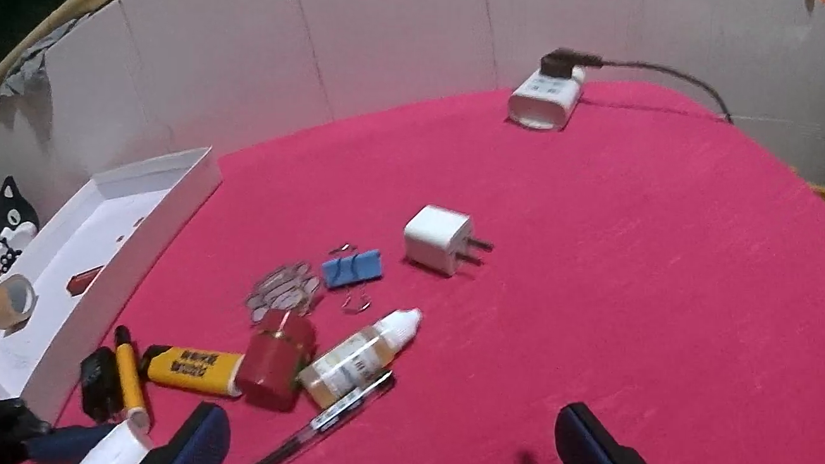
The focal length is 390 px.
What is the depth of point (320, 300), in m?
0.220
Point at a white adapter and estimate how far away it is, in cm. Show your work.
Location: (439, 236)
Edges: (436, 270), (458, 213)
Size in the image = sqrt((458 - 436)**2 + (270 - 213)**2) = 61 px
Physical size ~ 3.3 cm
Distance from the camera = focal length * physical size / size in the image = 390 * 3.3 / 61 = 21.1 cm
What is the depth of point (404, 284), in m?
0.216
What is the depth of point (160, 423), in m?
0.179
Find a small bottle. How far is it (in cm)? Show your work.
Location: (365, 353)
Edges: (309, 393), (420, 318)
Size in the image = sqrt((420 - 309)**2 + (393 - 318)**2) = 134 px
Physical size ~ 6.1 cm
Distance from the camera = focal length * physical size / size in the image = 390 * 6.1 / 134 = 17.8 cm
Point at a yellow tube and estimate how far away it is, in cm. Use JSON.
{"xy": [190, 370], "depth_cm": 18.6}
